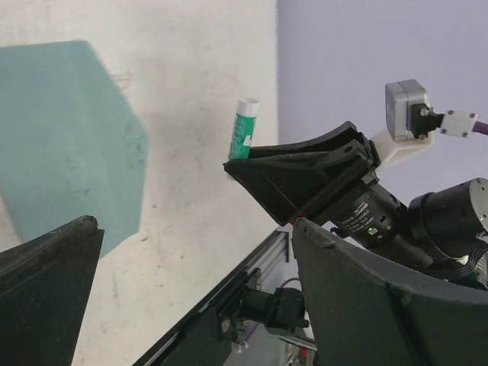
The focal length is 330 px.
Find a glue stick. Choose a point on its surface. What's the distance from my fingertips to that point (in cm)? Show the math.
Where the fingertips would meet: at (194, 224), depth ≈ 14.9 cm
Glue stick: at (248, 103), depth ≈ 29.5 cm
Ahead = object depth - fingertip depth = 29.5 - 14.9 = 14.6 cm
Right of the fingertips ≈ 4.4 cm
Down from the fingertips ≈ -9.2 cm
Straight-line distance = √(ahead² + right² + down²) = √(14.6² + 4.4² + (-9.2)²) = 17.8 cm
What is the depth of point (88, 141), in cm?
33.7
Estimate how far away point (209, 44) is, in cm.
52.4
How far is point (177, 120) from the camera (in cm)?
46.6
